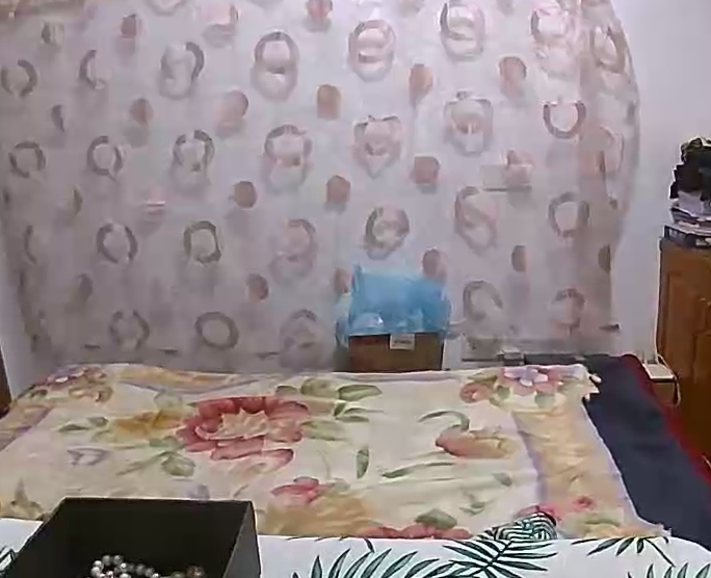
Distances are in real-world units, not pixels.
how far is it the point at (609, 173) to the point at (106, 22)
Reply in plain English. -> The straight-line distance between the point at (609, 173) and the point at (106, 22) is 1.79 m.
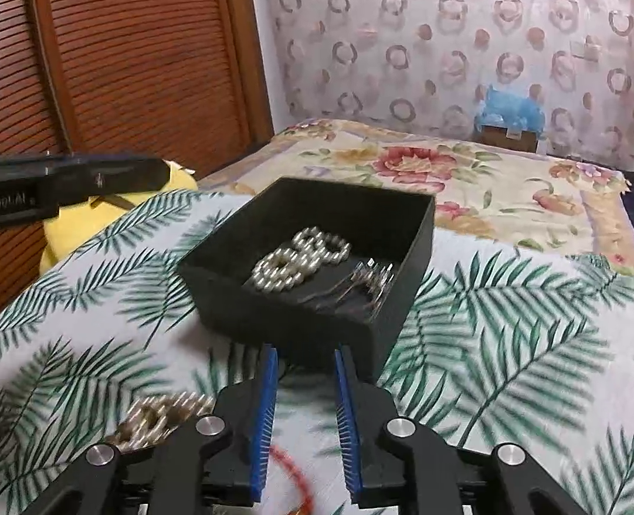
how far is it the point at (237, 104) to the point at (259, 184)
Reply in plain English. -> The straight-line distance between the point at (237, 104) and the point at (259, 184) is 0.48 m.
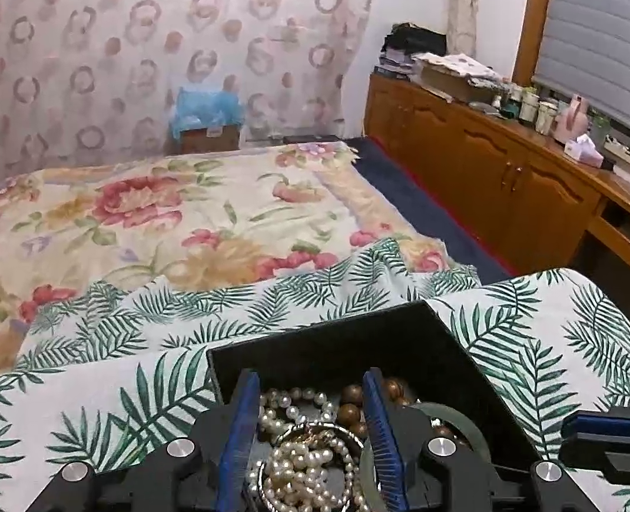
how far is it the point at (499, 188) to the point at (589, 350)
Reply in plain English. -> The straight-line distance between the point at (499, 188) and the point at (589, 350) is 1.27 m.
